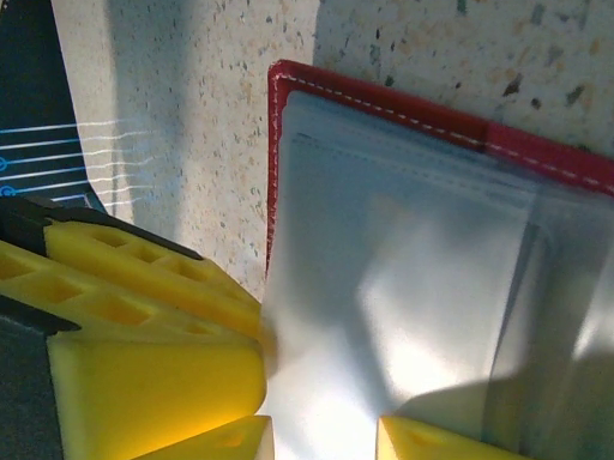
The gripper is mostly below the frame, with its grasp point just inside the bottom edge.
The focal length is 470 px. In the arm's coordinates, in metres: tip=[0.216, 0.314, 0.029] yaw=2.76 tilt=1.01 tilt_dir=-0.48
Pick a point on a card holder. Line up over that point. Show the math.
Card holder: at (387, 107)
Going straight down, the gripper lands at: (363, 421)
Gap right in the picture: about -0.003 m
Gap up in the picture: about 0.062 m
Picture right, in the arm's axes = (cos(yaw), sin(yaw)) = (cos(2.76), sin(2.76)) = (-0.928, 0.372)
Picture up, in the arm's axes = (-sin(yaw), cos(yaw)) = (-0.372, -0.928)
Move = gap right * picture right + gap up * picture up = -0.003 * (-0.928, 0.372) + 0.062 * (-0.372, -0.928) = (-0.020, -0.059) m
Goal = tip + move = (0.216, 0.314) + (-0.020, -0.059) = (0.196, 0.255) m
Distance to move = sqrt((-0.020)^2 + (-0.059)^2) = 0.062 m
Lined up already (within 0.02 m)? 0.062 >= 0.02, so no
